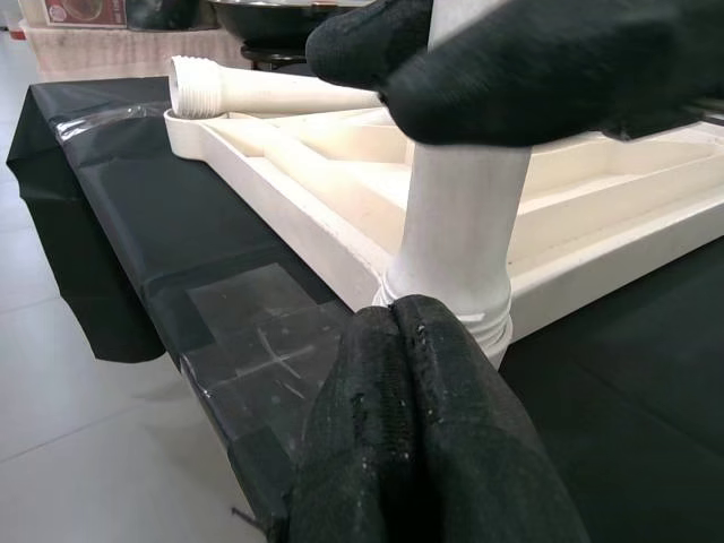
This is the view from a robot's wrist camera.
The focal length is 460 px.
1. Has the point at (468, 109) got more than 20 cm of space between it and the camera?
nope
2. So how far is the point at (194, 295) from the leg at (458, 225) in centimeters? Digits only.
13.2
3. What's the distance from my viewpoint to the leg at (458, 225) in centimeters? Digits only.
12.0
